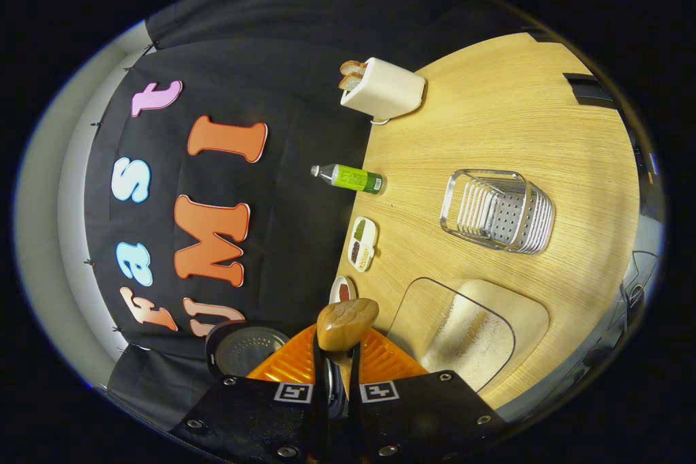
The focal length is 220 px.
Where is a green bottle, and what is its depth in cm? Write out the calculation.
Location: (339, 175)
Endpoints: (310, 169), (382, 184)
Span in pixels = √((382 - 310)² + (184 - 169)²) = 74 px
True span ≈ 19.0 cm
Depth = focal length · true span / span in pixels = 220 · 19.0 / 74 = 56.5 cm
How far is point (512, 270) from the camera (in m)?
0.198
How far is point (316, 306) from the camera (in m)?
0.945
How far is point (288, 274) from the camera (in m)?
0.856
